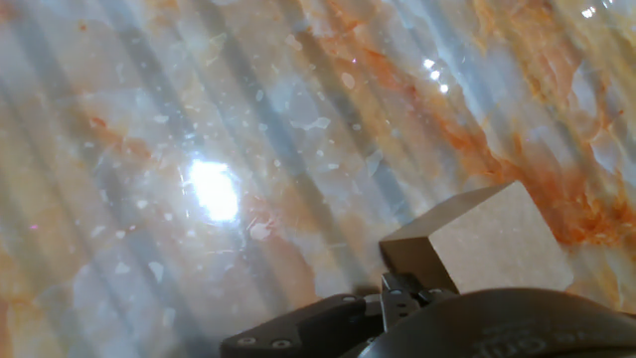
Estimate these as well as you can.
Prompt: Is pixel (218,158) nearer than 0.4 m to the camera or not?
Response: yes

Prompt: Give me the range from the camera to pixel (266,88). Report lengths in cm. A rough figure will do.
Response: About 26 cm from the camera.

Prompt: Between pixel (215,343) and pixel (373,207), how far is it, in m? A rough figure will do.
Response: My estimate is 0.11 m.

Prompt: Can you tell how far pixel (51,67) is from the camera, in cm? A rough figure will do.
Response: The depth is 23 cm.

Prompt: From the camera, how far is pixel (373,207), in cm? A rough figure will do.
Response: About 26 cm from the camera.

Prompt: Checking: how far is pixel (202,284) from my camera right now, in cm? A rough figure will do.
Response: It's roughly 23 cm from the lens.

